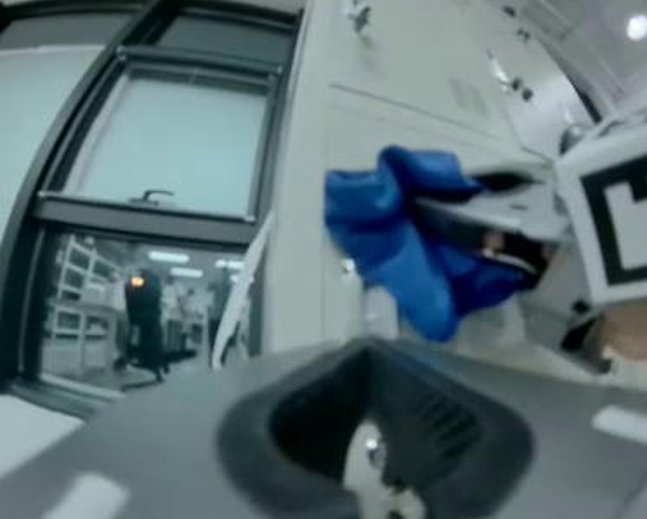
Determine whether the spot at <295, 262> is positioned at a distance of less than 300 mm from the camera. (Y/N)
Y

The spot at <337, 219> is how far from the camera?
Estimated at 175 mm.

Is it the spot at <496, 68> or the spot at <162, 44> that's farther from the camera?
The spot at <162, 44> lies farther out.

